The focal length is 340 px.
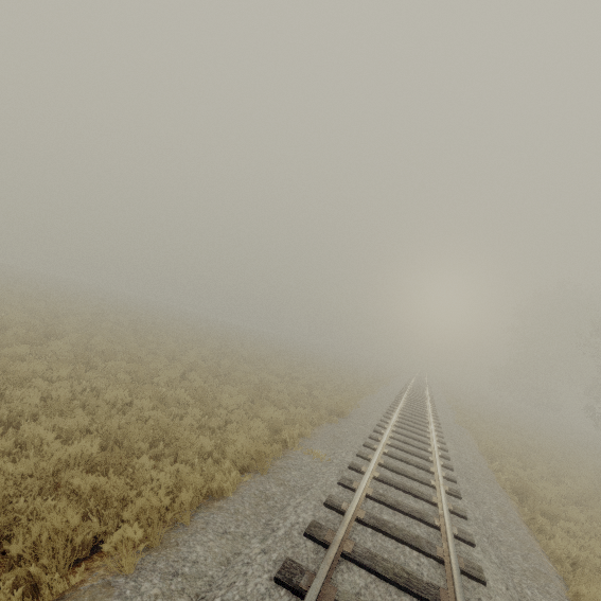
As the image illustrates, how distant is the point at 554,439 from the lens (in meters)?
27.3

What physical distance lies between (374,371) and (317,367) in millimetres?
14147

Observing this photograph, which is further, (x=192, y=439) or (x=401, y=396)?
(x=401, y=396)

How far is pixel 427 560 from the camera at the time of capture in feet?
17.1

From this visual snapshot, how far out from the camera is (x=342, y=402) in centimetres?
1393

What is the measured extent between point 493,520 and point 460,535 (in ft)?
7.47

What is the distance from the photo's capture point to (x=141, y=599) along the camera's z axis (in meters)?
3.30

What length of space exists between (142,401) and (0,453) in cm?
376

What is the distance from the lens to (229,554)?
4269 millimetres

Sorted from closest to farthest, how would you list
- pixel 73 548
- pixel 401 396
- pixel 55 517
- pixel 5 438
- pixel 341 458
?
pixel 55 517
pixel 73 548
pixel 5 438
pixel 341 458
pixel 401 396

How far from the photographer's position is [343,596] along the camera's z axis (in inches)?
154

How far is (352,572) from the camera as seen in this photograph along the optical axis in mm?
4420

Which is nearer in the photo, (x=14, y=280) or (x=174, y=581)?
(x=174, y=581)

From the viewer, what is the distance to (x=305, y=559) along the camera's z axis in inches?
173

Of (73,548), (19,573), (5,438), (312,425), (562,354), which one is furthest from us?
(562,354)

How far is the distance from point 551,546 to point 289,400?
8.82 m

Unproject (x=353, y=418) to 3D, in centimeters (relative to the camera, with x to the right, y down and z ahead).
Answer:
(209, 480, 1382)

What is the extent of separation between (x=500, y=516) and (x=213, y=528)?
709cm

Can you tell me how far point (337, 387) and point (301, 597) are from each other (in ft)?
58.5

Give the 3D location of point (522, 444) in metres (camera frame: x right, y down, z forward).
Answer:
(12.23, 8.07, 19.43)

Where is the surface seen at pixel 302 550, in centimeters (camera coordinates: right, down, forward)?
(1, 336, 455)

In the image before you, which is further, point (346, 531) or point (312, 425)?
point (312, 425)

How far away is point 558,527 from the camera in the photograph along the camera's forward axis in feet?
30.6
